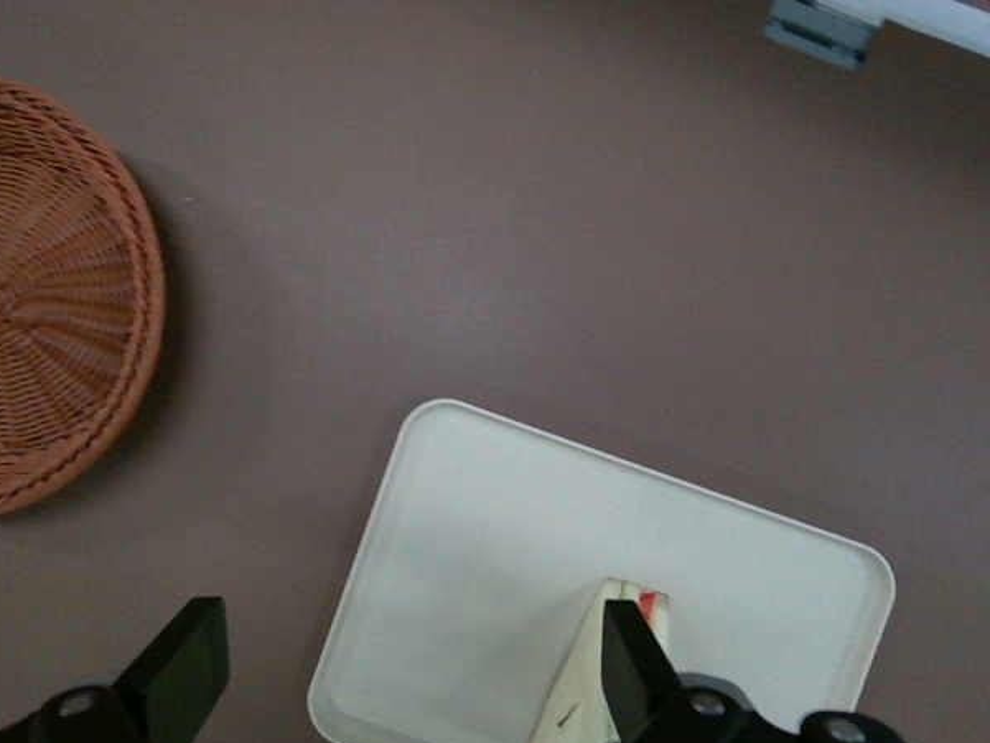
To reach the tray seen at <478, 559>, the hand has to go right.
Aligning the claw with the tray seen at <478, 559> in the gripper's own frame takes 0.9 in right and 4.4 in down.
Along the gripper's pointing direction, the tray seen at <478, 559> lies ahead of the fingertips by 11.5 in.
